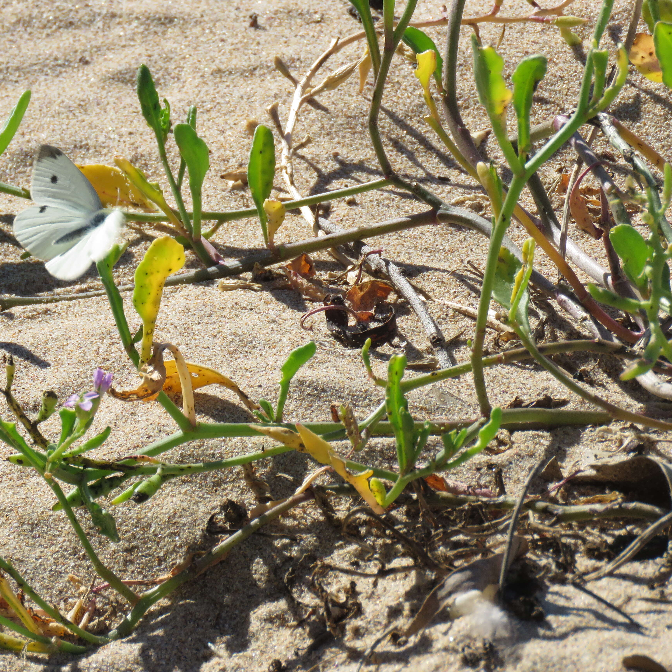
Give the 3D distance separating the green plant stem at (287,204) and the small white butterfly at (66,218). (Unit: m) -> roughly 0.072 metres
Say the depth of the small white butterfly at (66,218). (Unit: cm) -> Maybe 28.3 centimetres.
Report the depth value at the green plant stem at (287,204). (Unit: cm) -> Around 32.3 centimetres.
